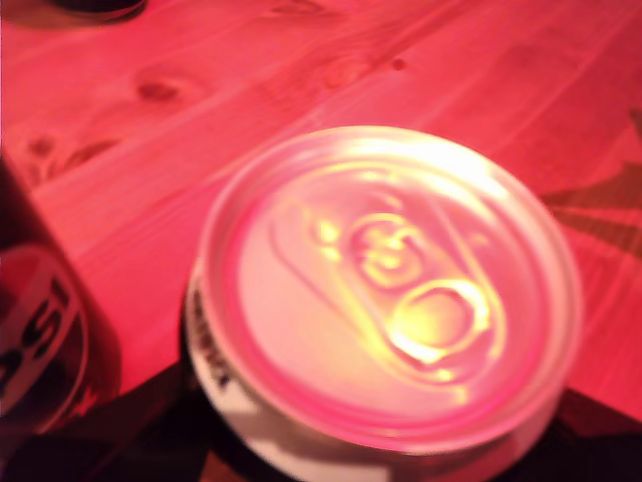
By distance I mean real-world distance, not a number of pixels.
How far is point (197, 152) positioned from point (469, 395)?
0.198 m

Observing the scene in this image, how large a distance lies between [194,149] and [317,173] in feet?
0.526

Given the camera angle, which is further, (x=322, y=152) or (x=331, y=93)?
(x=331, y=93)

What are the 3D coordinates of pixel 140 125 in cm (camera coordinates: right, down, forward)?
(-9.9, -6.4, 24.1)

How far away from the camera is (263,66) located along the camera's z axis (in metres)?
0.283

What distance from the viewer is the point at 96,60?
0.269 m

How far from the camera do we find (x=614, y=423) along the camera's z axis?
8.0 cm

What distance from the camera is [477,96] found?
0.287 m

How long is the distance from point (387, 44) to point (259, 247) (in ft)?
0.897

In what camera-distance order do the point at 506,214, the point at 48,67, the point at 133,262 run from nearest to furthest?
the point at 506,214 < the point at 133,262 < the point at 48,67

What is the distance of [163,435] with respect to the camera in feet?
0.293

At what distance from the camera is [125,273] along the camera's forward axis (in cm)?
18.7

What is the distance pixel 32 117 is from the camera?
23.5cm

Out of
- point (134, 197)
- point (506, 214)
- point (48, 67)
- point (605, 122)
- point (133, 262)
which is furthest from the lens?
point (605, 122)

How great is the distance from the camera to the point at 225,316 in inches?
2.94

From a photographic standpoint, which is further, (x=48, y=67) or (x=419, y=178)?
(x=48, y=67)

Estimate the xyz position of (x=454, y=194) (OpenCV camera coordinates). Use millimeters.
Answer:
(25, -10, 91)

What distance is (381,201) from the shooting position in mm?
91

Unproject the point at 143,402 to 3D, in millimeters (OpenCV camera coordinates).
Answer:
(-37, 31, 92)

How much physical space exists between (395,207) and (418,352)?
0.097ft

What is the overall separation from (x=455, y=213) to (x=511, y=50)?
289 millimetres

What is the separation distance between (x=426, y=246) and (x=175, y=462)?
6.8 cm

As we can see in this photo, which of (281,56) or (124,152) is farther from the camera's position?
(281,56)
